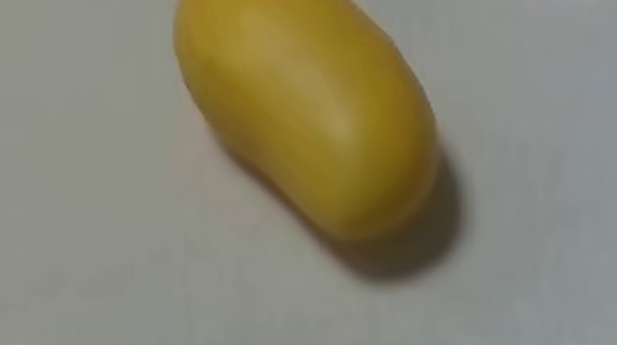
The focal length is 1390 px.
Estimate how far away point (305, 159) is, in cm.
41.0
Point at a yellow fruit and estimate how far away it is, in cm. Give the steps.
Position in the image: (302, 86)
Endpoints: (240, 159), (374, 26)
Span in the image = √((374 − 240)² + (159 − 26)²) = 189 px
Actual span ≈ 5.9 cm
Distance = focal length × actual span / span in the image = 1390 × 5.9 / 189 = 43.4 cm
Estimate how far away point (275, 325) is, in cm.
42.6
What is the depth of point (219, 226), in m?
0.448
